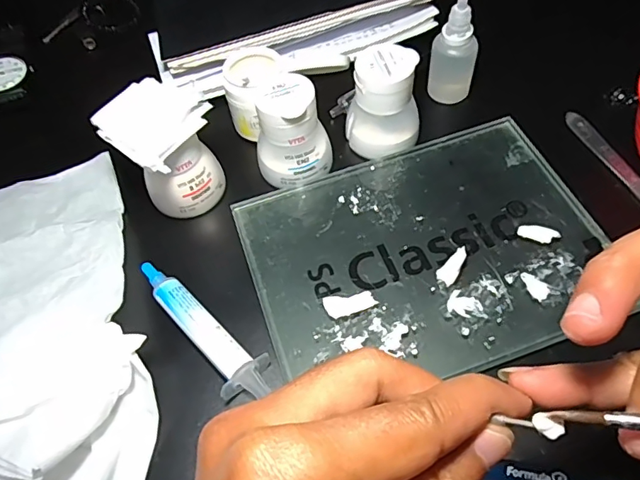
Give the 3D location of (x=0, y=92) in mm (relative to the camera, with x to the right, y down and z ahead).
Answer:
(-238, -110, 369)

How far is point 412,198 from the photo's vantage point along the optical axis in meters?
0.310

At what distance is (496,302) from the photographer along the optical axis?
269 mm

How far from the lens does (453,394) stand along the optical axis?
0.145m

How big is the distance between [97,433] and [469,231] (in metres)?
0.231

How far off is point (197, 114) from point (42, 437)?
18.3 cm

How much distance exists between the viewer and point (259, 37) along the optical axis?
36.1cm

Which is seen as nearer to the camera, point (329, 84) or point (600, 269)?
point (600, 269)

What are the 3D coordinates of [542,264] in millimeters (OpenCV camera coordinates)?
(125, 14, 279)

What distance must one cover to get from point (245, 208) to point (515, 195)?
172 mm

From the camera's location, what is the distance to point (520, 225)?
0.292 metres

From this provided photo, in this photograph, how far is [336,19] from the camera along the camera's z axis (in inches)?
14.54

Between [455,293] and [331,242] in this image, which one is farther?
[331,242]

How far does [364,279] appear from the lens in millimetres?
288

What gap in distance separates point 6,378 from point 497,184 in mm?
301

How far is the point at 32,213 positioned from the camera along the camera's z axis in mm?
322

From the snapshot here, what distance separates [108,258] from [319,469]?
21.0cm

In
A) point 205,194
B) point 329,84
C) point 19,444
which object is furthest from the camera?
point 329,84

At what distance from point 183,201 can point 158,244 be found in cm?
4.4

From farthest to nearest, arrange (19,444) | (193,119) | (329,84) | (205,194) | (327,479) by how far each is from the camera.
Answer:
(329,84) > (205,194) > (193,119) > (19,444) > (327,479)

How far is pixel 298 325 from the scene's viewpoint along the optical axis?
0.898 ft

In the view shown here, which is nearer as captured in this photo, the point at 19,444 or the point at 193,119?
the point at 19,444

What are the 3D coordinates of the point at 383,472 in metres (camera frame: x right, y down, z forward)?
(0.016, 0.060, 0.128)
